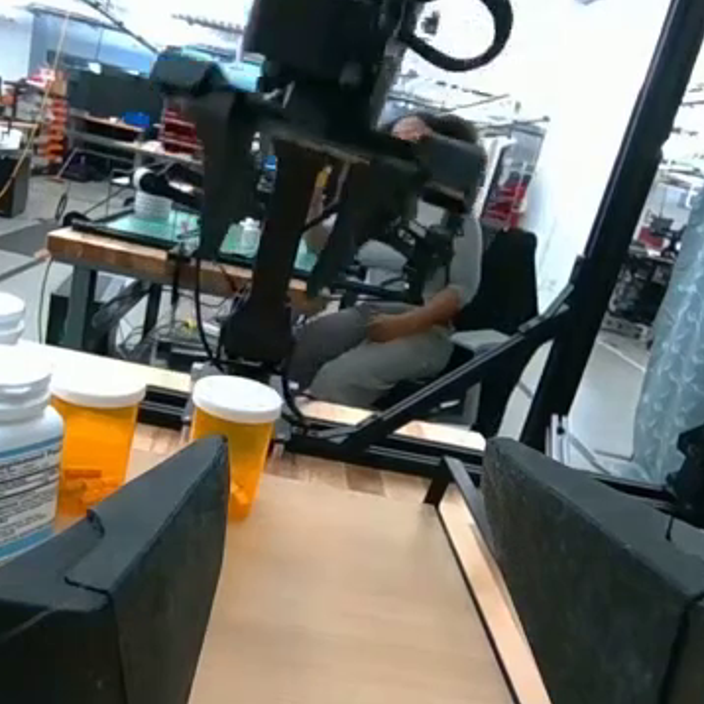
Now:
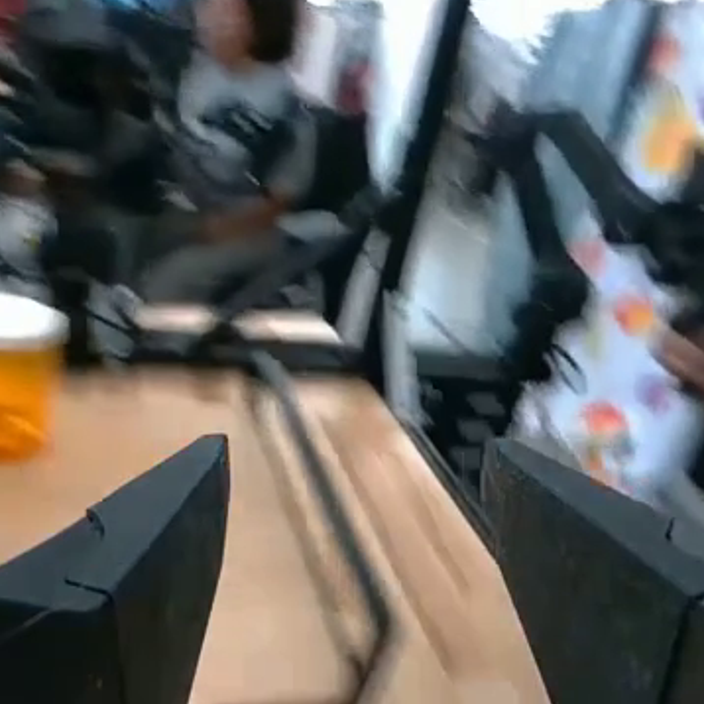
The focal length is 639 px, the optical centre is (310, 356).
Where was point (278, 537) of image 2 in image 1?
[464, 634]
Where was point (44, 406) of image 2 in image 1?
[256, 476]
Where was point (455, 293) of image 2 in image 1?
[602, 416]
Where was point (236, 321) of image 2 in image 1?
[396, 425]
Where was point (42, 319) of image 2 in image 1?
[267, 398]
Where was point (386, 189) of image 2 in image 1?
[557, 306]
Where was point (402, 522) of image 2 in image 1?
hidden
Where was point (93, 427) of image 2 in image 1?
[289, 502]
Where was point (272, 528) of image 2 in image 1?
[457, 624]
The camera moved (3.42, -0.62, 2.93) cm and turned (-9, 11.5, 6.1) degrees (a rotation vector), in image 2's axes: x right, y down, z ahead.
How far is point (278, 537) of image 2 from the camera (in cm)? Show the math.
In image 1: (464, 634)
Lens distortion: small
Corrected for the turn = (464, 634) rotated by (9, -11.5, -6.1) degrees = (350, 505)
Parallax in x = 350 − 278 = 72 px
Pixels from centre = 350 − 310 = 40 px
Depth = (focal length × move right − pixels from centre × move ahead) / parallax = (639 × 3.42 − 40 × 2.93) / 72 = (2185.38 − 117.2) / 72 = 2068.18 / 72 = 28.7 cm
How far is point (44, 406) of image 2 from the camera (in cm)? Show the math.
In image 1: (256, 476)
Lens distortion: small
Corrected for the turn = (256, 476) rotated by (9, -11.5, -6.1) degrees = (133, 389)
Parallax in x = 133 − 44 = 89 px
Pixels from centre = 133 − 310 = -177 px
Depth = (focal length × move right − pixels from centre × move ahead) / parallax = (639 × 3.42 − (-177) × 2.93) / 89 = (2185.38 − (-518.61)) / 89 = 2703.99 / 89 = 30.4 cm
